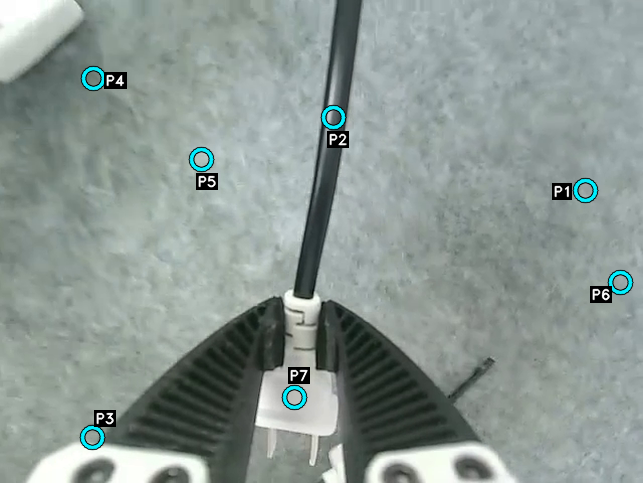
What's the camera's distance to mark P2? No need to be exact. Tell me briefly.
Roughly 4 inches.
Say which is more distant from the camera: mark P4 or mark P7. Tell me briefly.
Mark P4, by depth.
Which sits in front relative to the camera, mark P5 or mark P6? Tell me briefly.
Mark P5, by the look of it.
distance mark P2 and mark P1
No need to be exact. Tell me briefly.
Straight line: 9 inches.
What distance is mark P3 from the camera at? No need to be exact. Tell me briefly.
9 inches, roughly.
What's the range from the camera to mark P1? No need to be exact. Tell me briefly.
Close to 11 inches.
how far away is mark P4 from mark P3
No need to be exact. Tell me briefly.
7 inches or so.
